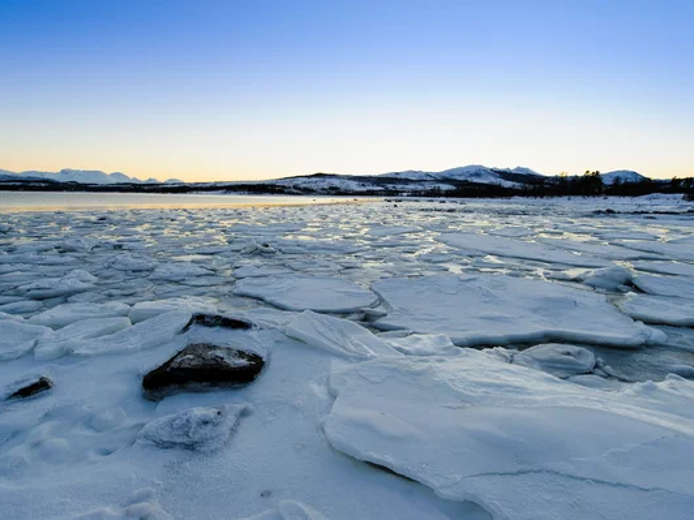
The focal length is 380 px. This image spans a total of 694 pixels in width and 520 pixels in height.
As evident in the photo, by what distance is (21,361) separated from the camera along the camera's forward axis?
6.93ft

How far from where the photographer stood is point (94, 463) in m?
1.35

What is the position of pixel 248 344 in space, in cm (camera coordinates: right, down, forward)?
(-59, 51, 230)

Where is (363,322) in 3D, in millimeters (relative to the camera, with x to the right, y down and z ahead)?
(128, 498, 3059)

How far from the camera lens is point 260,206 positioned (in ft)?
80.4

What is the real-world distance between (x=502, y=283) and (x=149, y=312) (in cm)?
336

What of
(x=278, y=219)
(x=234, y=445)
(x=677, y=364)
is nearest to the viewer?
(x=234, y=445)

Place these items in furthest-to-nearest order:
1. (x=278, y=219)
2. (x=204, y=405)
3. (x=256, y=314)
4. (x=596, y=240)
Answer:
(x=278, y=219), (x=596, y=240), (x=256, y=314), (x=204, y=405)

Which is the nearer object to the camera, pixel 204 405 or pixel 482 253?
pixel 204 405

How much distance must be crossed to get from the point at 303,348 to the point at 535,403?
127 cm

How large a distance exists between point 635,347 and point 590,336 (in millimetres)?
268

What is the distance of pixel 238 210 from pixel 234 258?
14462mm

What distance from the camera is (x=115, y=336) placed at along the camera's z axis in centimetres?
239

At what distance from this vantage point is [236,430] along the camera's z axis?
154 cm

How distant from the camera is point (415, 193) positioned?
2948 inches

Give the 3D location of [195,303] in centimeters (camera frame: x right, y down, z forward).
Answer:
(-133, 37, 332)

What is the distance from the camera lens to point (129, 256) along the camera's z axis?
5.55 metres

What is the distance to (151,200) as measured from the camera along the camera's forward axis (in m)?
32.9

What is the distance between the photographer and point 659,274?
4.98 meters

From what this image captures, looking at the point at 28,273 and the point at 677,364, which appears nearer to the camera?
the point at 677,364

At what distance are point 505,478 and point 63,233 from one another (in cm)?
963

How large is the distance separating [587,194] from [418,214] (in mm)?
40438

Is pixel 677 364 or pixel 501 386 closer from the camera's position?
pixel 501 386
